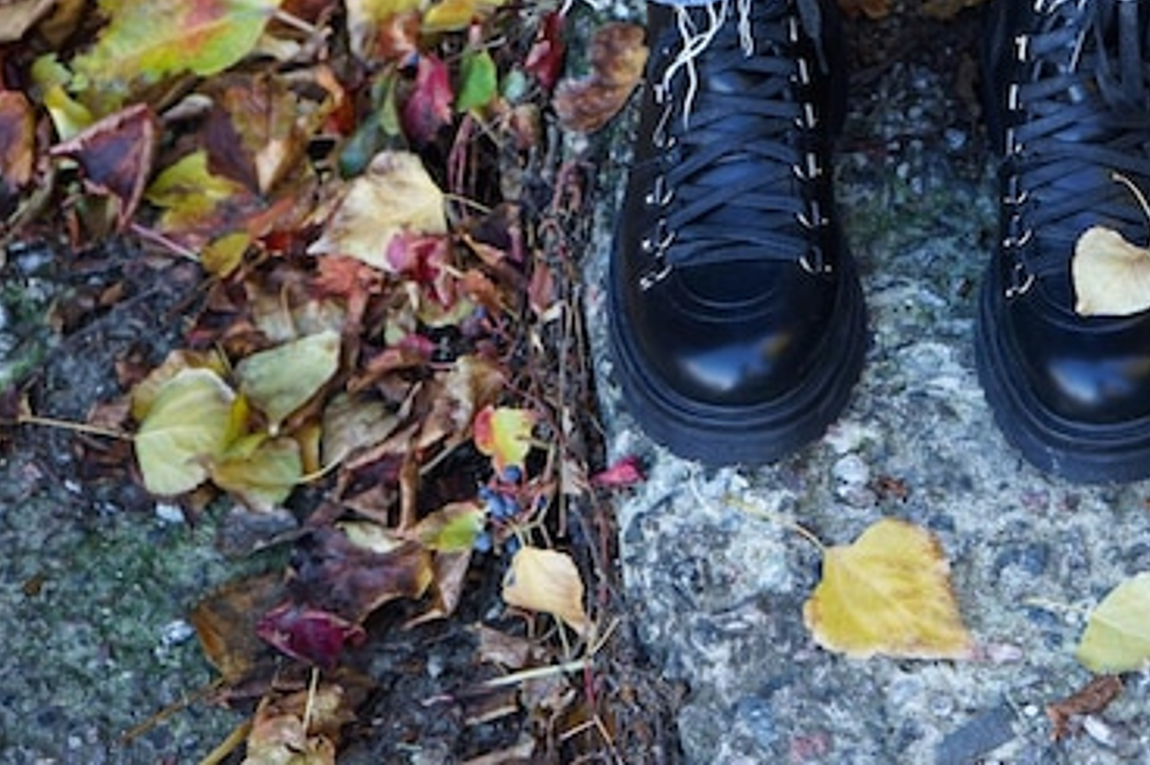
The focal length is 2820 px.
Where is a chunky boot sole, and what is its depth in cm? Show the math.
Pixel: (748, 416)
Edges: (629, 410), (860, 370)
Span in the image = √((860 − 629)² + (410 − 370)²) = 234 px
Physical span ≈ 10.0 cm
Depth = focal length × physical span / span in the image = 2820 × 10.0 / 234 = 120.5 cm
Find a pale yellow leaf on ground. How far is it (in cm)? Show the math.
Pixel: (889, 597)
Edges: (817, 582), (957, 610)
Span in the image = √((957 − 817)² + (610 − 582)²) = 143 px
Physical span ≈ 6.0 cm
Depth = focal length × physical span / span in the image = 2820 × 6.0 / 143 = 118.3 cm
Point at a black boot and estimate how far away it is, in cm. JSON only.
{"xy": [1073, 185], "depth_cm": 119.8}
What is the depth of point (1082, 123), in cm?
120.2
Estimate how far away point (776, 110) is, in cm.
121.0
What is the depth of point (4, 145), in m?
1.340
